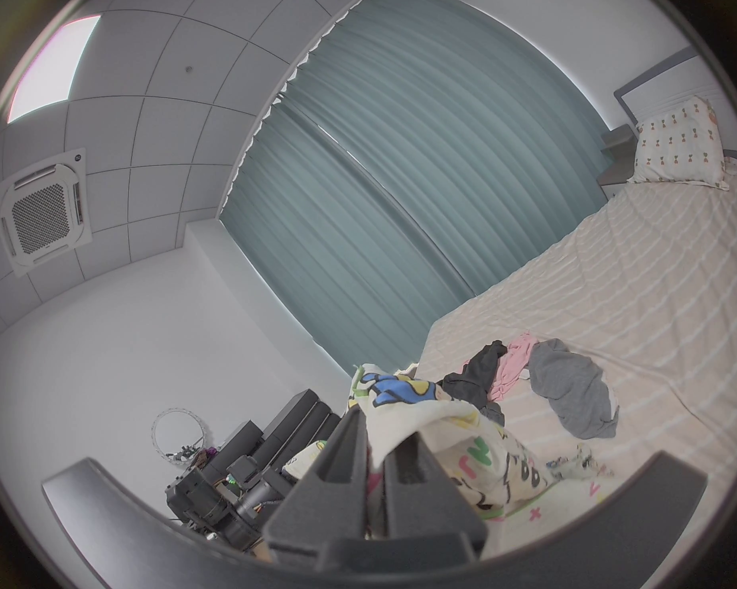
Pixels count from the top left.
The distance between the camera and the point at (475, 378) comes out to 0.56 metres.
In the real scene, the point at (279, 460) and the point at (480, 224) are separated by 2.43 metres, point to point.
Seen from the camera, the point at (480, 224) lies at a depth of 1.31 metres.
The point at (279, 460) sits 1.34 metres from the camera.
From the lens, the point at (328, 288) is about 2.02 metres away.
The point at (275, 163) appears at a camera distance of 1.70 metres.
